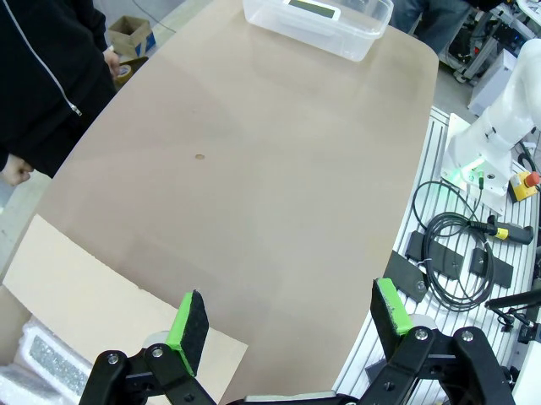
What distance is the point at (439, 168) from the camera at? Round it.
0.64 m
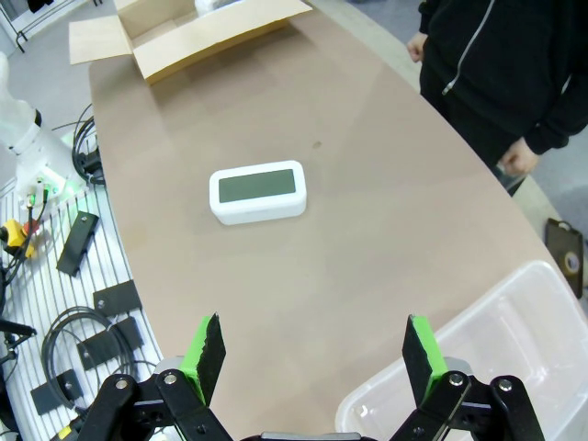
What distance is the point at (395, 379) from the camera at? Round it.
0.34 m
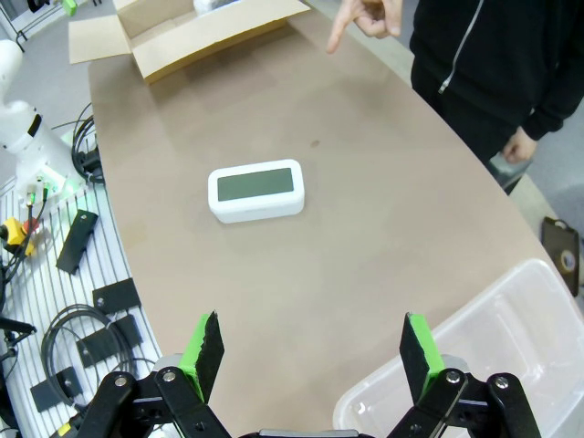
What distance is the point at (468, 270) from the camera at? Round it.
0.38 m
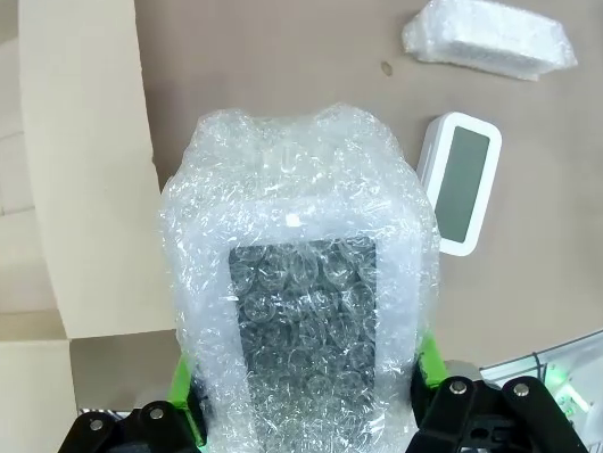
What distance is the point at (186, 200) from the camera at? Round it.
0.10 m
